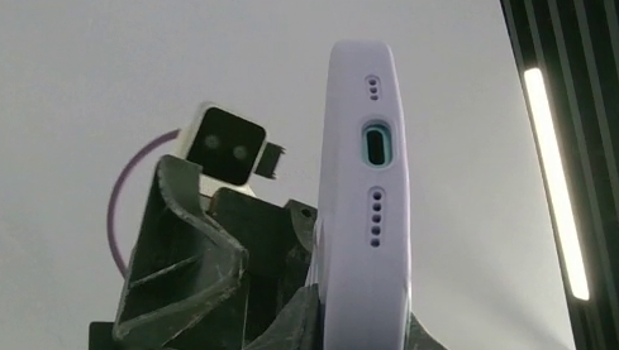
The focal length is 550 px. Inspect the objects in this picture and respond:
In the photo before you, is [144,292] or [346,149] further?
[144,292]

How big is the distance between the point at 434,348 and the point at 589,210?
280.6 cm

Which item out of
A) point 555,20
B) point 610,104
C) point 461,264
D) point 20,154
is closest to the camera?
point 20,154

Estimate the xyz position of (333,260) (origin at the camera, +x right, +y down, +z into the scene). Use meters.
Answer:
(0.004, 0.015, 0.091)

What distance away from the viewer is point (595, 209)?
2.503 m

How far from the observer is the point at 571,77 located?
241.0 centimetres

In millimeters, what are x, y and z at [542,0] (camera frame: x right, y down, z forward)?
(1060, -791, 2453)

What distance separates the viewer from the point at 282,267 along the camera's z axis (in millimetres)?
301

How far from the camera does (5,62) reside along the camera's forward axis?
2.443 ft

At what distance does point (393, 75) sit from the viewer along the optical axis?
0.114m

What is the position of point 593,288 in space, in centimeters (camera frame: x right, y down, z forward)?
(149.5, 59.5, 268.8)

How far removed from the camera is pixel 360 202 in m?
0.096

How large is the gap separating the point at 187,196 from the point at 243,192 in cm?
5.4

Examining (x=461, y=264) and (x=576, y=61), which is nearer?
(x=461, y=264)

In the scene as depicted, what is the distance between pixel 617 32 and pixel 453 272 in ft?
5.553

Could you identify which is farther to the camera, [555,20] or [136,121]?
[555,20]

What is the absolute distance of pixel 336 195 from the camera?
98mm

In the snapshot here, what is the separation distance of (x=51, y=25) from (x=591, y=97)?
2.255m

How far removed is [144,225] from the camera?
26.8 cm

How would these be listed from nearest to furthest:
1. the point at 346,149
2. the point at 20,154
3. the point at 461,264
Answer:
the point at 346,149
the point at 20,154
the point at 461,264

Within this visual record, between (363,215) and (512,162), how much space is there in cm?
86.6

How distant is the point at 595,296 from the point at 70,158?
2738mm

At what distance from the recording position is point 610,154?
7.496ft
